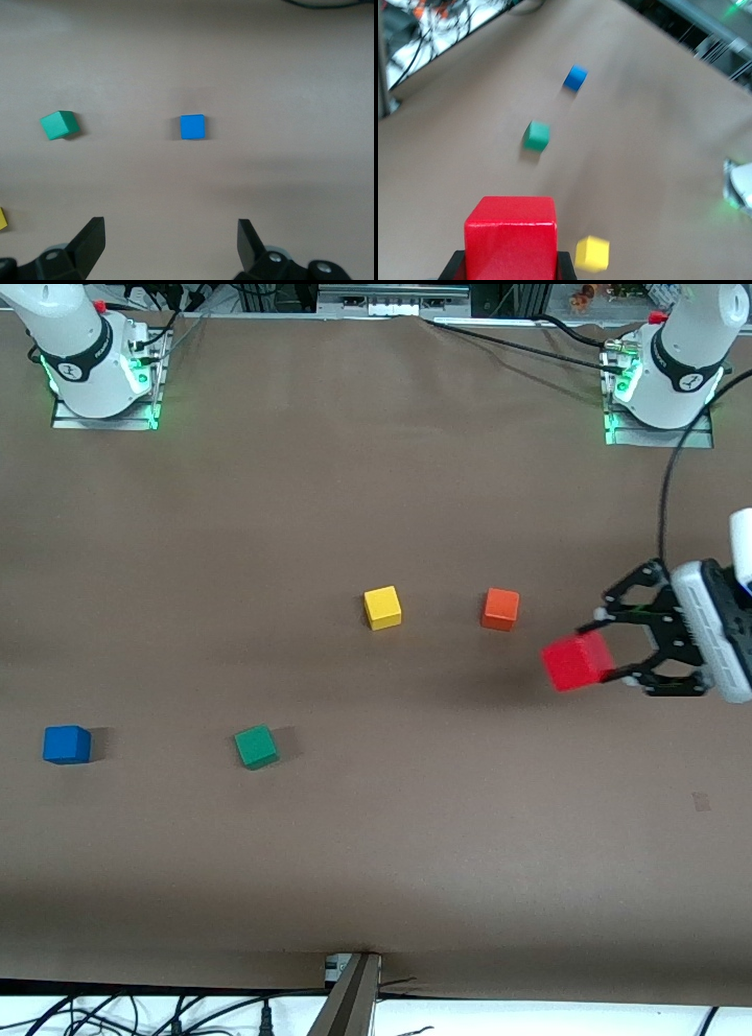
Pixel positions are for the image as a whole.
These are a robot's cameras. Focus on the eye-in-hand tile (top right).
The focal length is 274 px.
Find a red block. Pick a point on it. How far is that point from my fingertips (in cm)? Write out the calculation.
Where the fingertips would meet: at (511, 266), depth ≈ 16.4 cm
Red block: at (511, 247), depth ≈ 14.2 cm
Forward = object depth − fingertip depth = 14.2 − 16.4 = -2.2 cm
Right of the fingertips ≈ 0.1 cm
Down from the fingertips ≈ -1.8 cm
Straight-line distance = √(forward² + right² + down²) = √((-2.2)² + 0.1² + (-1.8)²) = 2.8 cm
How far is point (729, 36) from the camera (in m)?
1.822
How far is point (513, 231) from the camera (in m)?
0.141
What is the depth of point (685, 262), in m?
0.673
